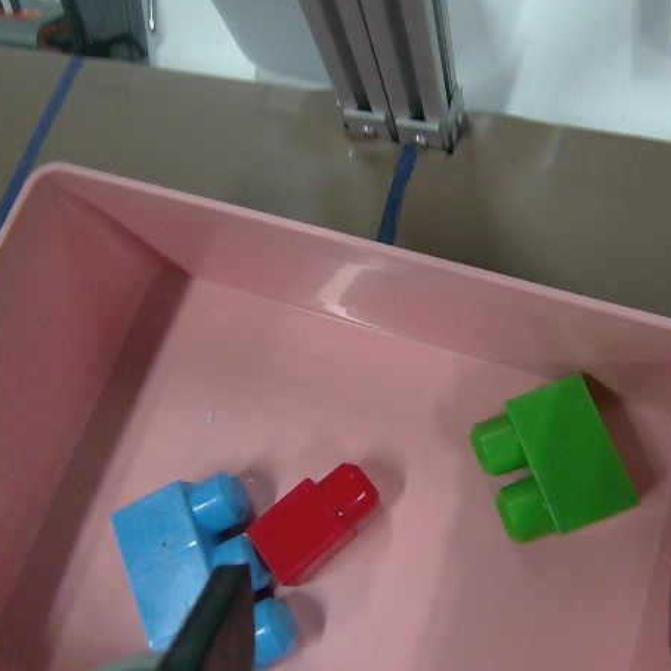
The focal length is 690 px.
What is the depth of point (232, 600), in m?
0.130
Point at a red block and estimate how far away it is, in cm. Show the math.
Location: (311, 523)
Edge pixels: (266, 563), (367, 477)
Apparent span = sqrt((367 - 266)**2 + (563 - 477)**2) = 133 px
True span ~ 5.8 cm
Distance from the camera = focal length * true span / apparent span = 690 * 5.8 / 133 = 30.1 cm
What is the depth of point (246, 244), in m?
0.311
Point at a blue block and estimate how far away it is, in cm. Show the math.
Location: (170, 534)
Edge pixels: (130, 577), (249, 542)
Apparent span = sqrt((249 - 130)**2 + (577 - 542)**2) = 124 px
True span ~ 5.6 cm
Distance from the camera = focal length * true span / apparent span = 690 * 5.6 / 124 = 31.2 cm
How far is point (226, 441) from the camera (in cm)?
36.2
